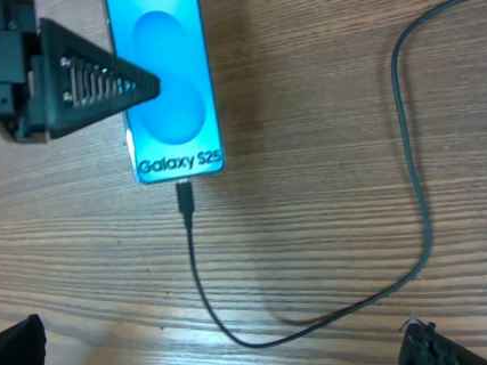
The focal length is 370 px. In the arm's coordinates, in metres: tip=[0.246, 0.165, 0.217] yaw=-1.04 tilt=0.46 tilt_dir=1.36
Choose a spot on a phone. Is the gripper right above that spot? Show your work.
Phone: pixel (156, 30)
Going straight down, the gripper lands at: (320, 215)
Error right in the image ~ -0.111 m
Error up in the image ~ 0.138 m
Image right, in the arm's axes = (cos(yaw), sin(yaw)) = (cos(-1.04), sin(-1.04)) = (0.506, -0.862)
Image up, in the arm's axes = (-sin(yaw), cos(yaw)) = (0.862, 0.506)
Move = error right * image right + error up * image up = -0.111 * (0.506, -0.862) + 0.138 * (0.862, 0.506) = (0.063, 0.166) m
New position = tip + move = (0.246, 0.165) + (0.063, 0.166) = (0.309, 0.331) m
Distance to move = sqrt(0.063**2 + 0.166**2) = 0.178 m
Lined up (within 0.02 m)? 0.178 >= 0.02, so no
